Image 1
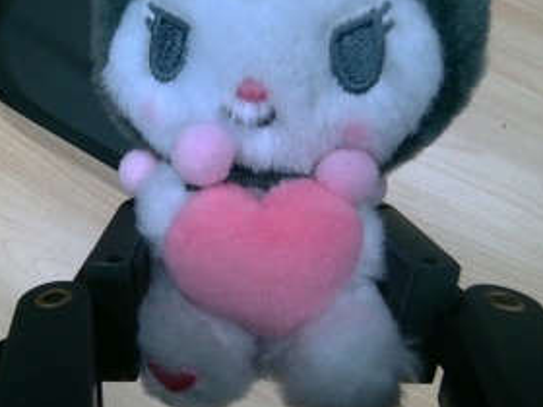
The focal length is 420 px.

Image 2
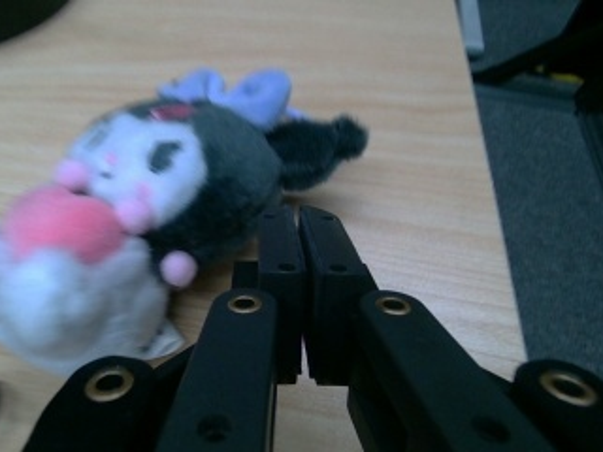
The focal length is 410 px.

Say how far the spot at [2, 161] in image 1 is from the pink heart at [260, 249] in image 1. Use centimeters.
Roughly 31.3 cm
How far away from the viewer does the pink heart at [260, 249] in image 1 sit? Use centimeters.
Roughly 6.7 cm
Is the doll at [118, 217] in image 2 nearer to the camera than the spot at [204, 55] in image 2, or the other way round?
The doll at [118, 217] in image 2
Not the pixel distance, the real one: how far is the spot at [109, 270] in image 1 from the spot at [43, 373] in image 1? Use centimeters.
Roughly 2.2 cm
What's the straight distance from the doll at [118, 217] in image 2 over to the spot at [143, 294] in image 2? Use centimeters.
Roughly 2.3 cm
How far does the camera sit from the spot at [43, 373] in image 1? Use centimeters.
Roughly 4.9 cm
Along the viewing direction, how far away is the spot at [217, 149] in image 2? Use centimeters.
Roughly 11.4 cm
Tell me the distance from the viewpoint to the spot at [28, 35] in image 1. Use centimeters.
Roughly 30.8 cm
